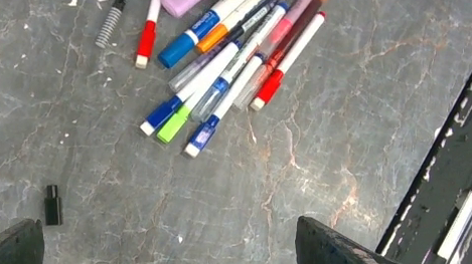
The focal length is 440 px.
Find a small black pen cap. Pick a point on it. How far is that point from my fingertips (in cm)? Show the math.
Where the fingertips would meet: at (167, 227), depth ≈ 14.9 cm
Small black pen cap: at (51, 201), depth ≈ 35.8 cm
Ahead = object depth − fingertip depth = 35.8 − 14.9 = 20.9 cm
Right of the fingertips ≈ -9.8 cm
Down from the fingertips ≈ 0.5 cm
Distance = √(ahead² + right² + down²) = √(20.9² + (-9.8)² + 0.5²) = 23.1 cm
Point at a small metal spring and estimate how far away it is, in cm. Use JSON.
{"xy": [114, 15], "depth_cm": 38.1}
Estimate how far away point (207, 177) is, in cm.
38.3
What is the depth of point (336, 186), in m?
0.396
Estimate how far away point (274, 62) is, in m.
0.391
